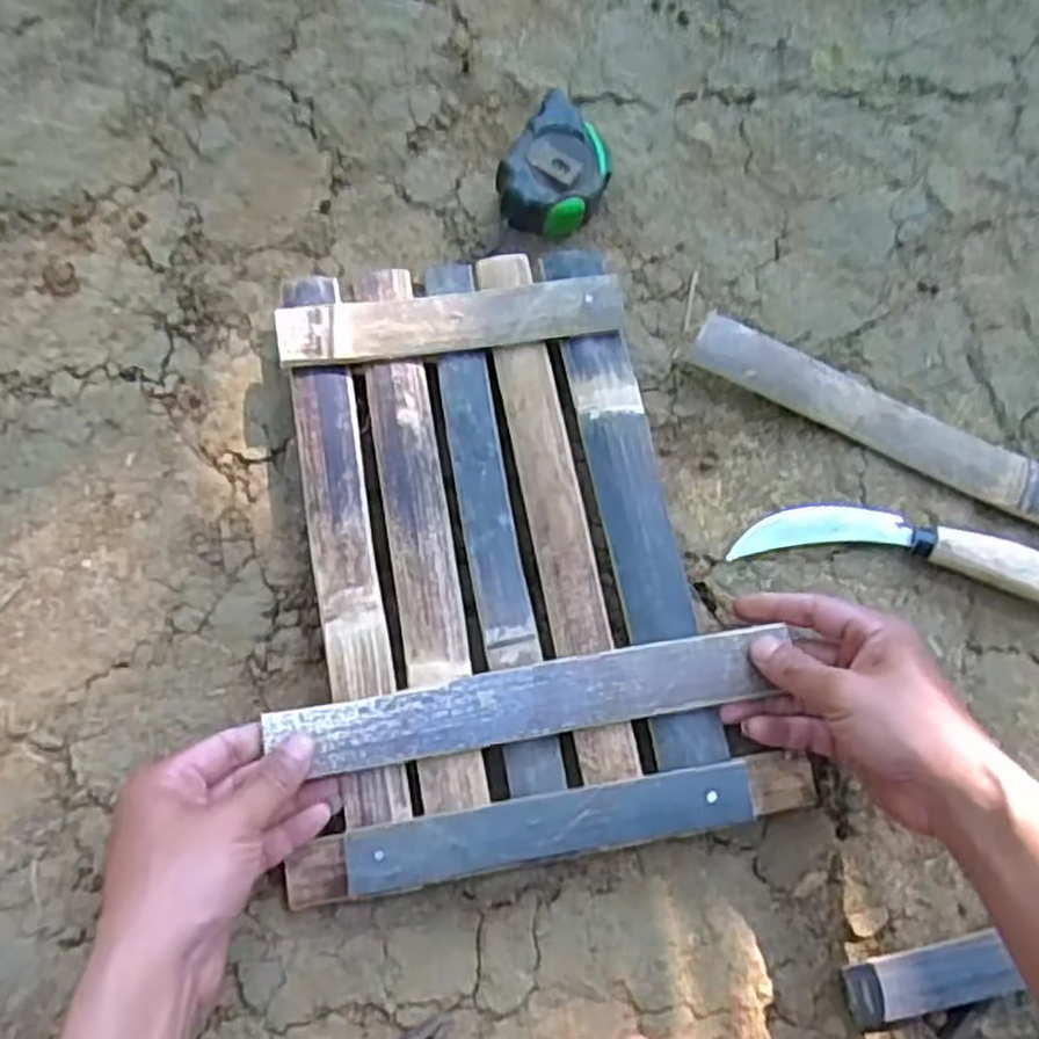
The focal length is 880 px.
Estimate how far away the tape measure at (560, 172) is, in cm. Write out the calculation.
Endpoints: (590, 122), (516, 230)
Real span: about 8.6 cm
Span in pixels = sqrt((590 - 516)^2 + (230 - 122)^2) = 131 px
Depth = focal length * real span / span in pixels = 880 * 8.6 / 131 = 57.8 cm
